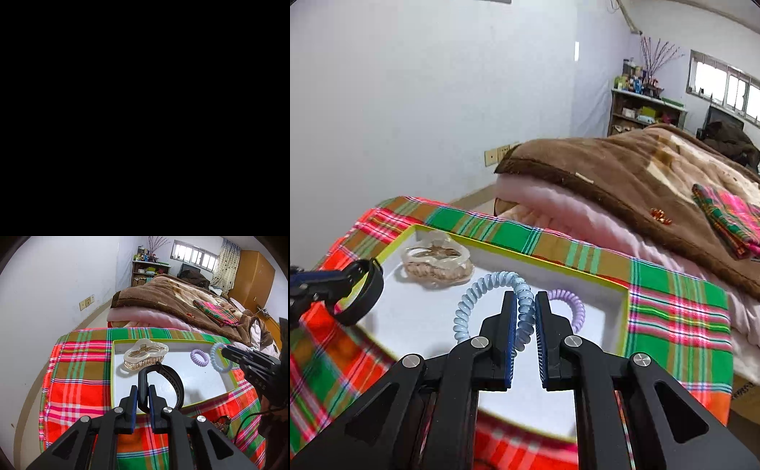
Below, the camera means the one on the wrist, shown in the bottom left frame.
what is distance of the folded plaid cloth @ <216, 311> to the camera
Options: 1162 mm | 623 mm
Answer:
623 mm
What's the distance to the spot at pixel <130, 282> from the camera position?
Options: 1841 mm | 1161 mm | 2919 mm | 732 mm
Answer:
1841 mm
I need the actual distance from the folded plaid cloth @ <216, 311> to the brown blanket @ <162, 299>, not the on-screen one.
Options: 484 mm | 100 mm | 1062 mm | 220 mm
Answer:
484 mm
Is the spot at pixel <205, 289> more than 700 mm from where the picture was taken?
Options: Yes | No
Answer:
Yes
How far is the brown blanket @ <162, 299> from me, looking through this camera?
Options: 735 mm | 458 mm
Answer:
458 mm
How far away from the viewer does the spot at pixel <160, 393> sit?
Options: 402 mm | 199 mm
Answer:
199 mm
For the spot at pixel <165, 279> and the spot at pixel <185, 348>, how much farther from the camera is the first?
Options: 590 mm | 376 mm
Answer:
590 mm
